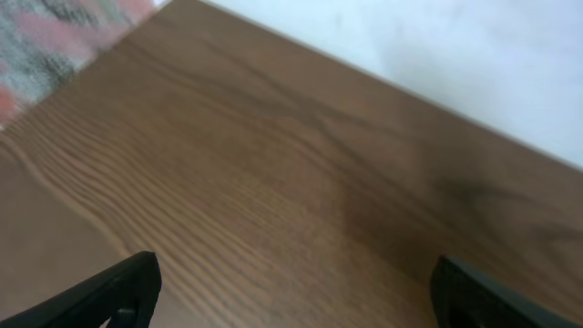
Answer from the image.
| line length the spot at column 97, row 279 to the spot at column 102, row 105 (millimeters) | 395 |
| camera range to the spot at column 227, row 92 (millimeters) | 395 |
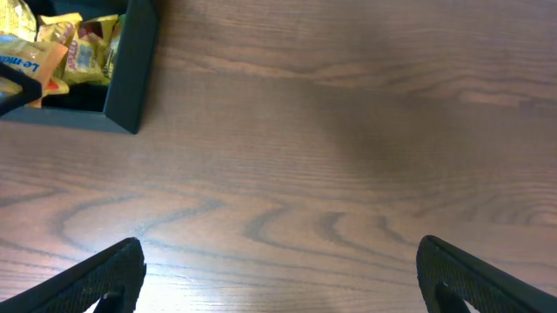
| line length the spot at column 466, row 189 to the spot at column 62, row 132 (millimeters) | 554 |
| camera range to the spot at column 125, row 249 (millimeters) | 87 |
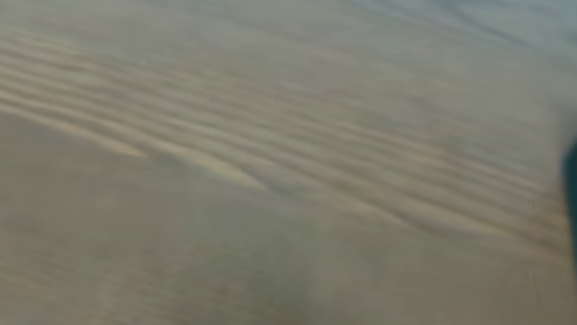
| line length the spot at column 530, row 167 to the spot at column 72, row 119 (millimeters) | 256 |
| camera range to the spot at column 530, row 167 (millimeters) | 376 |
